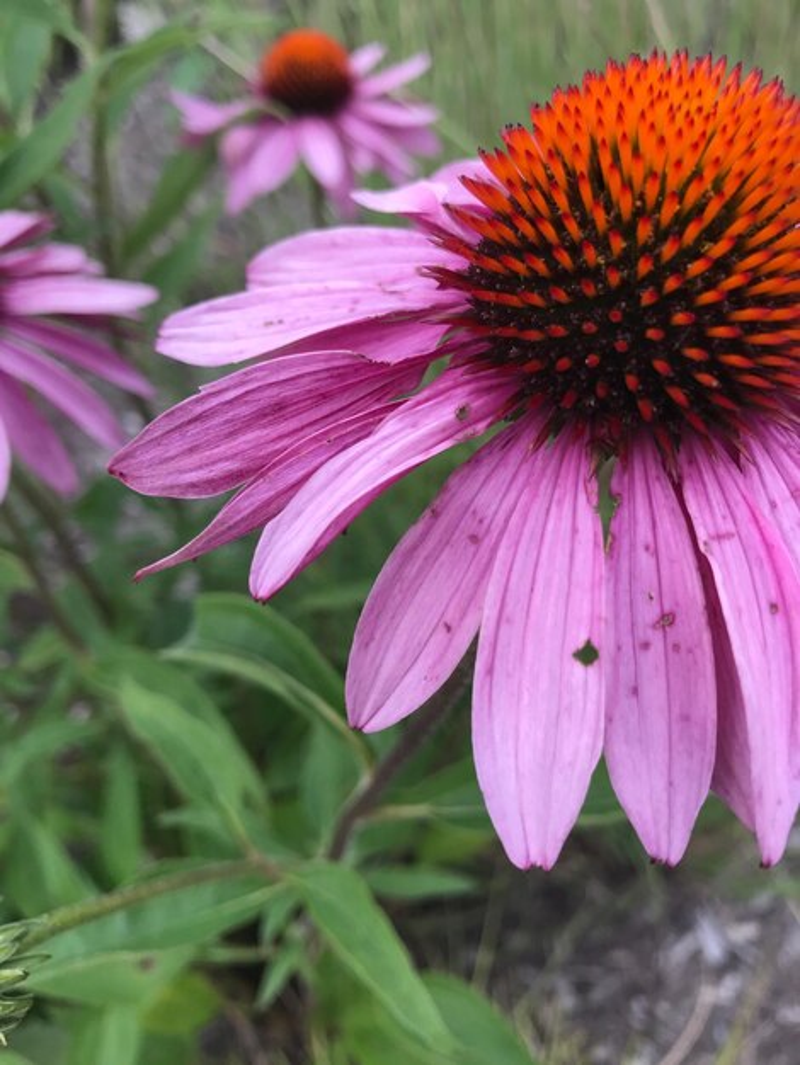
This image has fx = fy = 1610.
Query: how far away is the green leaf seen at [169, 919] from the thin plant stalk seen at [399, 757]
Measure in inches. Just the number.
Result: 1.8
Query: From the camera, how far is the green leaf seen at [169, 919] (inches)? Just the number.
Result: 10.1
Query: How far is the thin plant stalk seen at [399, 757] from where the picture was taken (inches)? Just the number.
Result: 9.7
